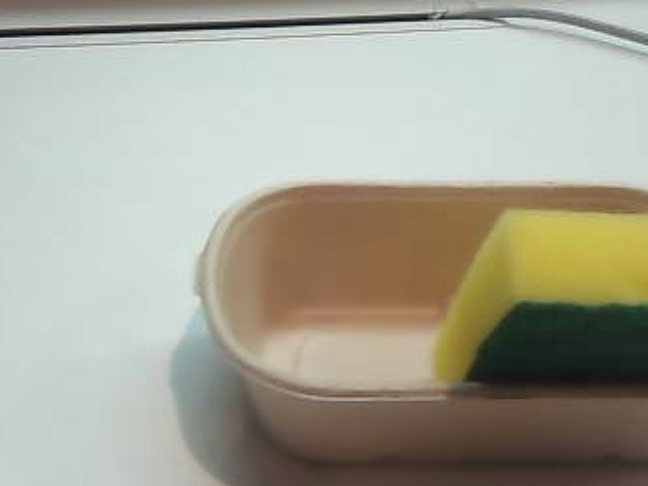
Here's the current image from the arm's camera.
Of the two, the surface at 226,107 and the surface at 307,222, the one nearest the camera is the surface at 307,222.
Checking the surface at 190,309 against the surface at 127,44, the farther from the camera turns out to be the surface at 127,44.
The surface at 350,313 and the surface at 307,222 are 3.9cm apart.
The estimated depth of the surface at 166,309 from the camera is 34.0cm.
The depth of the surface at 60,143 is 44.0cm.
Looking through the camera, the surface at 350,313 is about 33.4cm away.
